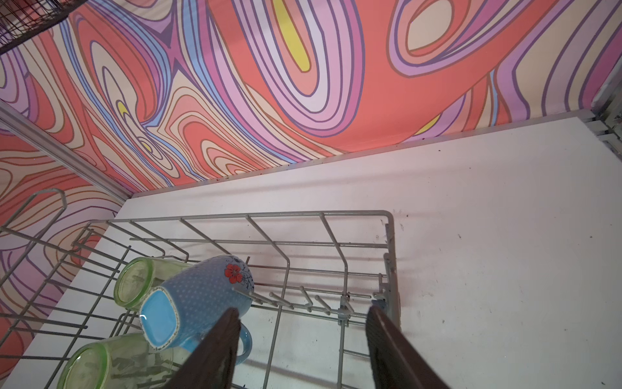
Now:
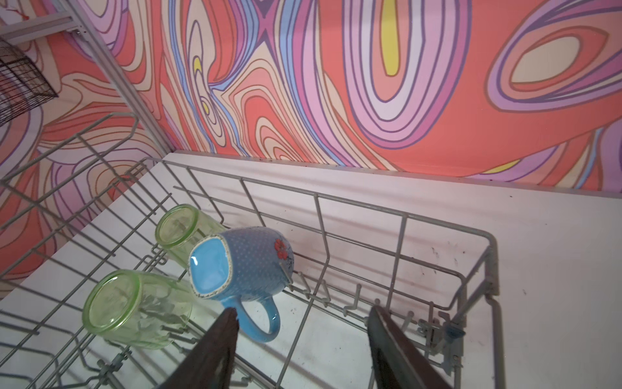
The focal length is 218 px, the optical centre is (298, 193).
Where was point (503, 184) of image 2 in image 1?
[434, 139]
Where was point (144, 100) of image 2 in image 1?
[83, 156]
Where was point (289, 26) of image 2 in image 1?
[196, 50]
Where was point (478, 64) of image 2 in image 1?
[376, 42]
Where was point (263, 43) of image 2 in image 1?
[178, 71]
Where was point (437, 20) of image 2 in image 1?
[327, 12]
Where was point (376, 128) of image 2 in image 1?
[311, 121]
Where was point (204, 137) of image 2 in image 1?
[156, 174]
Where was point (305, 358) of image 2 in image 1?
[289, 360]
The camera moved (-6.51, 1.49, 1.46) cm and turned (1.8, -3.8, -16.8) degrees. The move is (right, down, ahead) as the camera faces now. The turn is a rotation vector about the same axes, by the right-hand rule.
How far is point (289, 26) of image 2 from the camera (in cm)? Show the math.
Match in image 1: (196, 50)
Lens distortion: small, but non-square pixels can throw off triangulation
Estimated depth ≈ 39.6 cm
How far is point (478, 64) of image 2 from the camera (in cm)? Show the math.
Match in image 1: (376, 42)
Lens distortion: small, but non-square pixels can throw off triangulation
Estimated depth ≈ 32.3 cm
